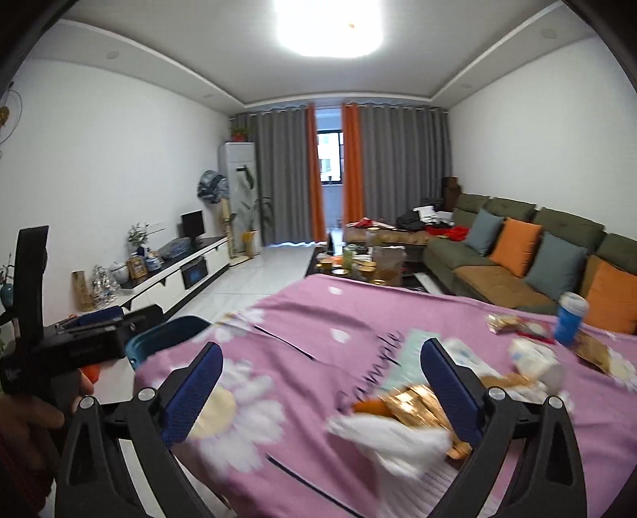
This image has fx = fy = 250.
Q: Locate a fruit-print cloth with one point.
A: I can't tell, because I don't see any fruit-print cloth.
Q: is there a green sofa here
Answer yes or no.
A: yes
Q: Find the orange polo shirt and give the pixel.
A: I don't see any orange polo shirt in this image.
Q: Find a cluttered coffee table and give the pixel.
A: (358, 263)
